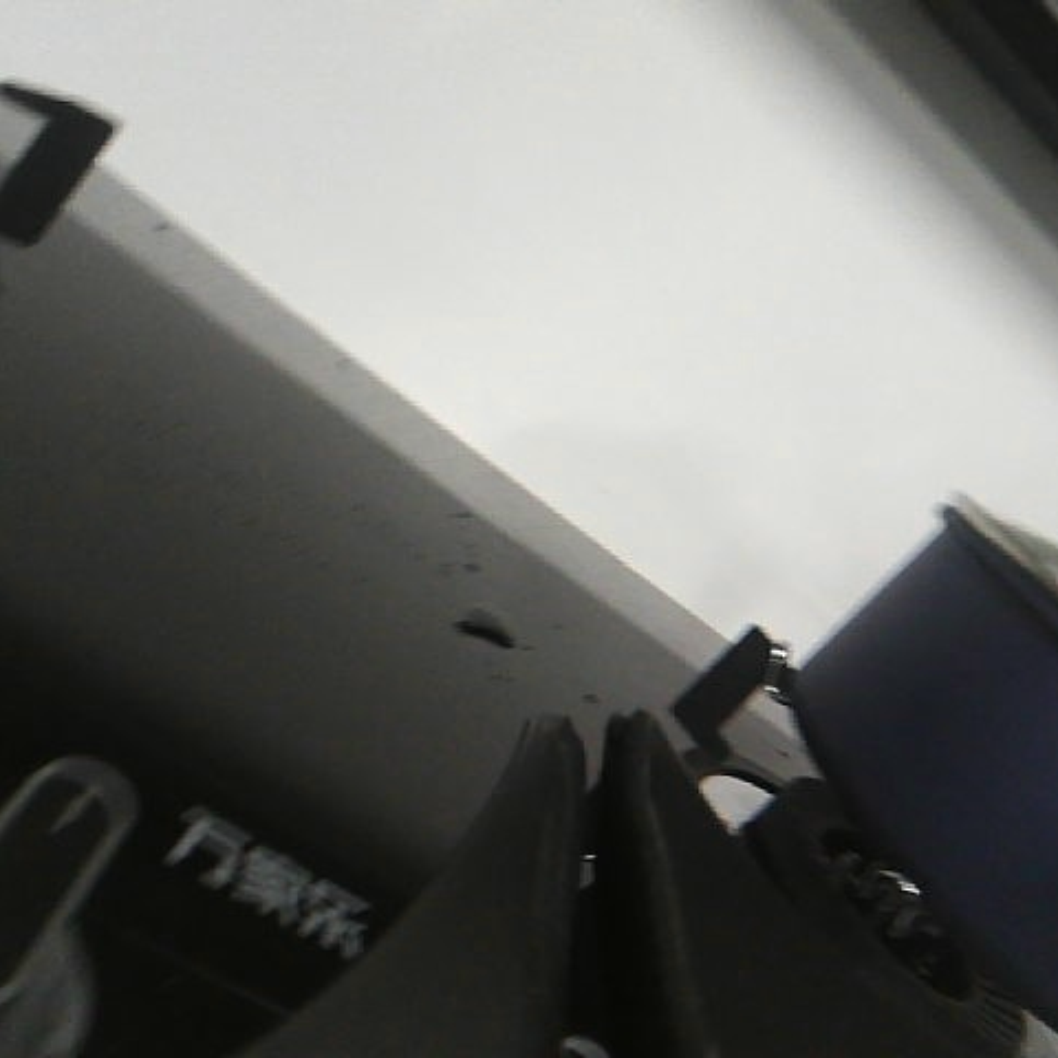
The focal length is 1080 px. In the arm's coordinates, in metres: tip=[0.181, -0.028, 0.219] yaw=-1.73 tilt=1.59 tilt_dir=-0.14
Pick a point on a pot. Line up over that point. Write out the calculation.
Pot: at (1045, 739)
Where the gripper would land: below the picture
Error right in the picture ≈ 0.150 m
Error up in the picture ≈ 0.155 m
Picture right, in the arm's axes = (cos(yaw), sin(yaw)) = (cos(-1.73), sin(-1.73)) = (-0.159, -0.987)
Picture up, in the arm's axes = (-sin(yaw), cos(yaw)) = (0.987, -0.159)
Move = error right * picture right + error up * picture up = 0.150 * (-0.159, -0.987) + 0.155 * (0.987, -0.159) = (0.129, -0.173) m
Target = tip + move = (0.181, -0.028) + (0.129, -0.173) = (0.310, -0.201) m
Distance to move = sqrt(0.129^2 + (-0.173)^2) = 0.216 m
Already lined up (within 0.02 m)? 0.216 >= 0.02, so no
